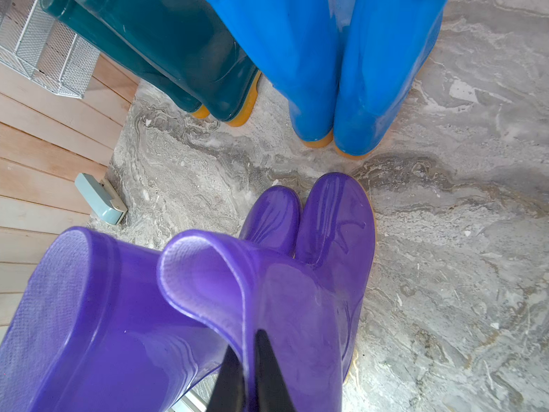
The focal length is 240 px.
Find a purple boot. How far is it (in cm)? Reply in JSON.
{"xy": [100, 357], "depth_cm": 12.8}
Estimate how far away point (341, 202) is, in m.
0.289
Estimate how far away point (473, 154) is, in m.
0.270
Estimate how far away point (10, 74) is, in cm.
47.7
